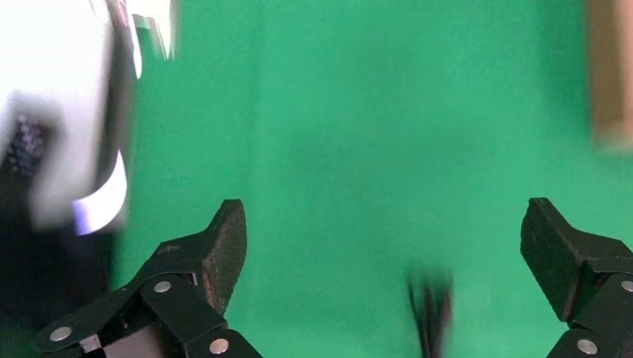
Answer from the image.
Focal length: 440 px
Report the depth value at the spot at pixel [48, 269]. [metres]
0.323 m

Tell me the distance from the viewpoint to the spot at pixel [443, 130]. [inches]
13.7 in

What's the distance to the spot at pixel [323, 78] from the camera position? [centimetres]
35.2 cm

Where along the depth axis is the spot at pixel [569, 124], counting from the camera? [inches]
13.8 in

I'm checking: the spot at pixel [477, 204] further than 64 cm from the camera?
no

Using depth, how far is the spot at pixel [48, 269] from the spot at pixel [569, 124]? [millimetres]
421 mm

